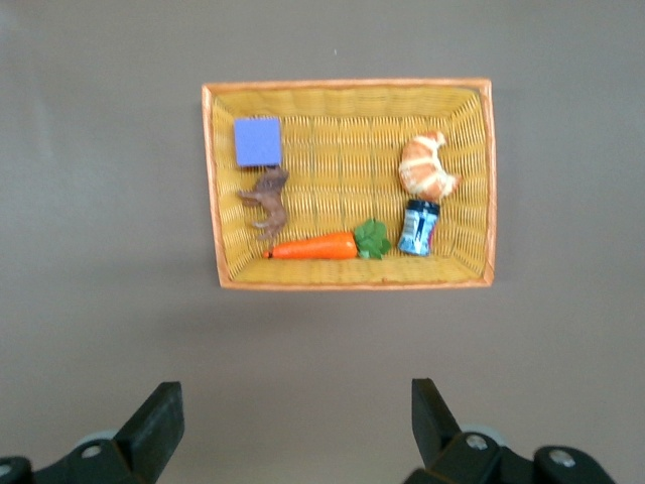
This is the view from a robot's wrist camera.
(1) Measure the gap from the fingertips to the croissant at (424, 178). (in cm) Number only.
Solution: 44.2
(2) Which horizontal and vertical shift centers the end effector on the carrot at (333, 246)? (in cm) Number only. Positive means right and up.
Solution: 2.7, 0.7
(3) Forward gap along the approach axis between gripper tips and the purple block at (258, 148)? (in cm) Number only.
Solution: 38.1
(4) In the direction the gripper is pointing, how far off is the carrot at (333, 246)? (in cm) Number only.
Solution: 41.7
(5) left or right for the purple block at (258, 148)
Solution: left
(6) In the wrist image, what vertical offset does the purple block at (258, 148) have from the end effector's pointing axis? (in cm) Number only. Count up as positive.
Solution: 14.4
